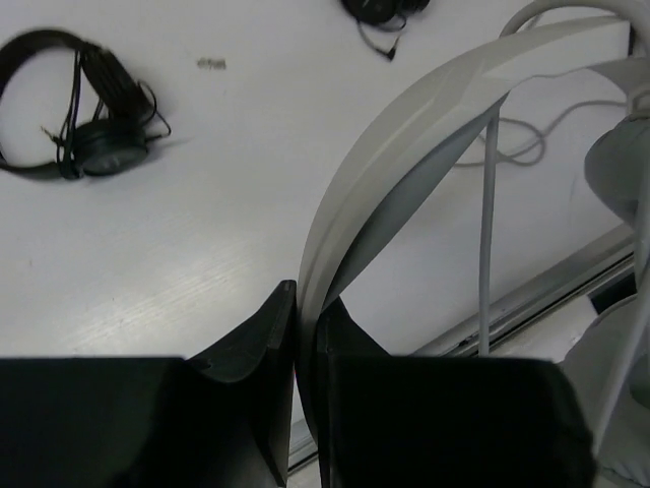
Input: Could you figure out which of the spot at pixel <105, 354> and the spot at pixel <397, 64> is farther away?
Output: The spot at pixel <397, 64>.
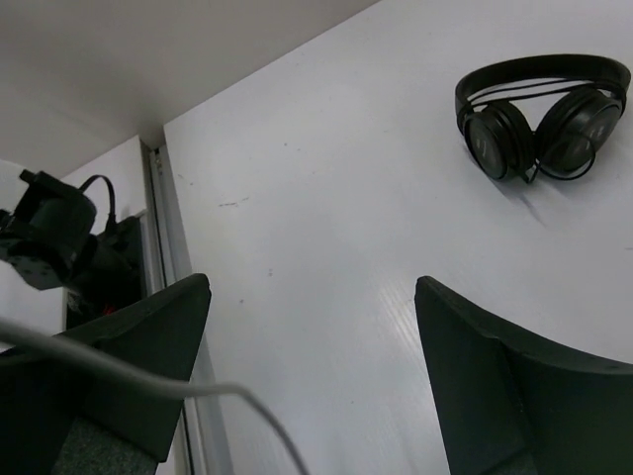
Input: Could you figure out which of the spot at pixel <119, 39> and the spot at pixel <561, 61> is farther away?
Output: The spot at pixel <119, 39>.
